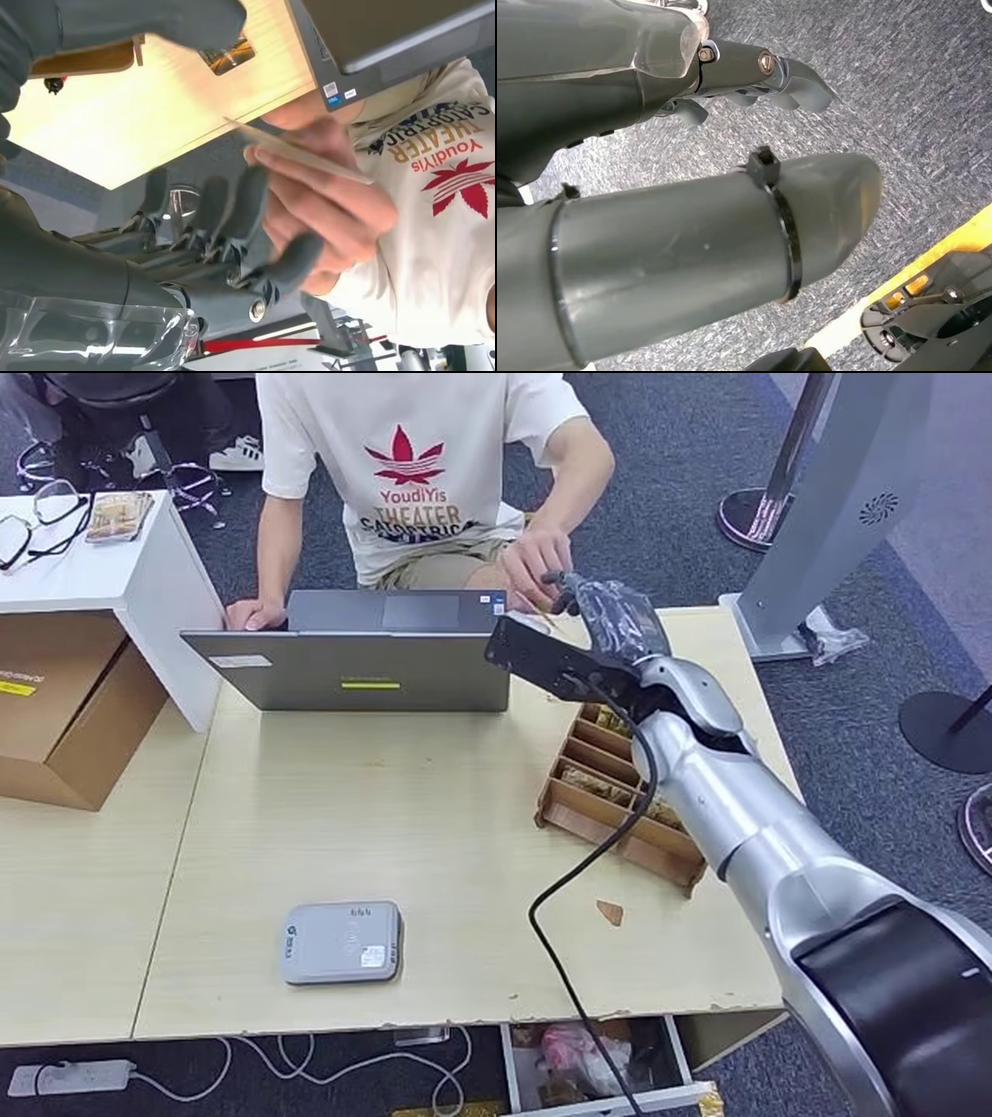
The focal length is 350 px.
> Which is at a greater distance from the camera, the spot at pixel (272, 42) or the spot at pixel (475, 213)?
spot at pixel (475, 213)
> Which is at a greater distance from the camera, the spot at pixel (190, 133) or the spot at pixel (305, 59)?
spot at pixel (190, 133)
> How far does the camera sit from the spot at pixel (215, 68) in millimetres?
414
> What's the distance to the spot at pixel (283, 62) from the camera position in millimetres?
429
